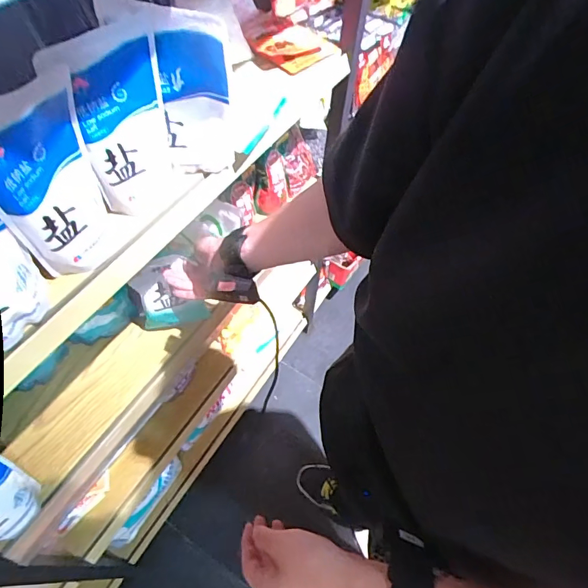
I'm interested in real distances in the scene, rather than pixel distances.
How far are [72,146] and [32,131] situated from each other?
0.153 feet

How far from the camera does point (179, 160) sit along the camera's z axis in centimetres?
52.9

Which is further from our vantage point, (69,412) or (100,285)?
(69,412)

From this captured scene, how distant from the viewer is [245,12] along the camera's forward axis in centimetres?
76.4

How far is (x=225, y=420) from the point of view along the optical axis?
1294 millimetres

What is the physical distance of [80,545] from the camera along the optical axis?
835 mm

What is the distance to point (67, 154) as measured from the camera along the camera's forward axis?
403 mm

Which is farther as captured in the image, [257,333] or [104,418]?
[257,333]

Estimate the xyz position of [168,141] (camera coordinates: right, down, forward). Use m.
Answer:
(-0.148, -0.181, 0.506)

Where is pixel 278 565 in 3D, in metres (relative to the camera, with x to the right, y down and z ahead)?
(-0.014, 0.243, 0.384)

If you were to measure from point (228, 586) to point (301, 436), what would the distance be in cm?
45.9

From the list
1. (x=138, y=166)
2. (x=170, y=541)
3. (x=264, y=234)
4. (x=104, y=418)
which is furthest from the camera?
(x=170, y=541)

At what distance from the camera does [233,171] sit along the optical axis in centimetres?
58.4

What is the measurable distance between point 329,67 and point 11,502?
80.4 cm

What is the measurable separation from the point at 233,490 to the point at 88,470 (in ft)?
2.420

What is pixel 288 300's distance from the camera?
144.2 cm

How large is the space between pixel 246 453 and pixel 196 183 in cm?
103.8

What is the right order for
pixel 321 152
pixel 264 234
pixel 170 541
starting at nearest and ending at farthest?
pixel 264 234 → pixel 321 152 → pixel 170 541

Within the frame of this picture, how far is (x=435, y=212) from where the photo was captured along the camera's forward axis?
269mm

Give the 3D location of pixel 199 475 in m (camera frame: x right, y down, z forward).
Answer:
(-0.276, 0.531, 1.257)

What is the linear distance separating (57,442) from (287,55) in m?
0.700

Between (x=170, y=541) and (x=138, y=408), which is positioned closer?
(x=138, y=408)

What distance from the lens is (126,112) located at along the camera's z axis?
0.439m
